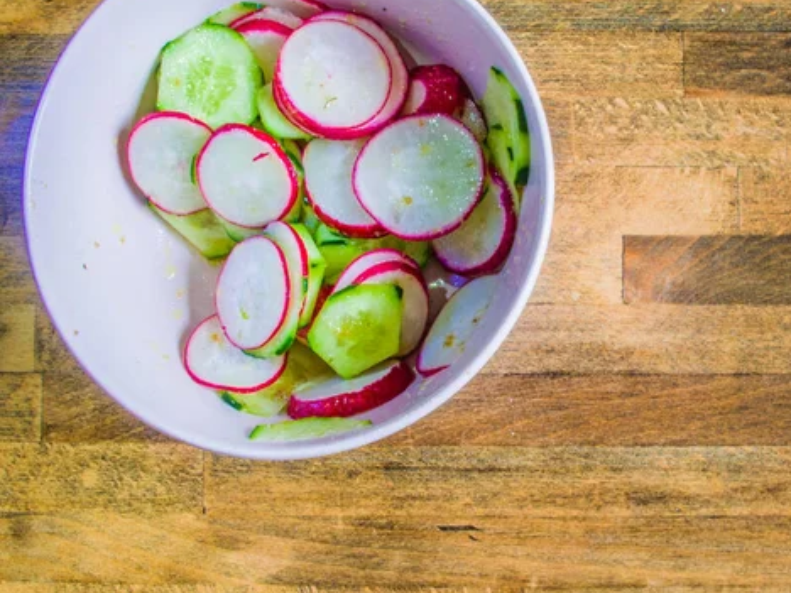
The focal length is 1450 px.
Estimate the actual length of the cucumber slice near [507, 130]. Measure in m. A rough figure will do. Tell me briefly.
0.04 metres.
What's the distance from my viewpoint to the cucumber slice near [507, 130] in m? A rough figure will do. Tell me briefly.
Around 0.45 metres.
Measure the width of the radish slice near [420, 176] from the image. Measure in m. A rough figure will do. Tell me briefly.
That'd be about 0.04 metres.
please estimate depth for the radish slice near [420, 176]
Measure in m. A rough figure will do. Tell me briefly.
0.45 metres, roughly.
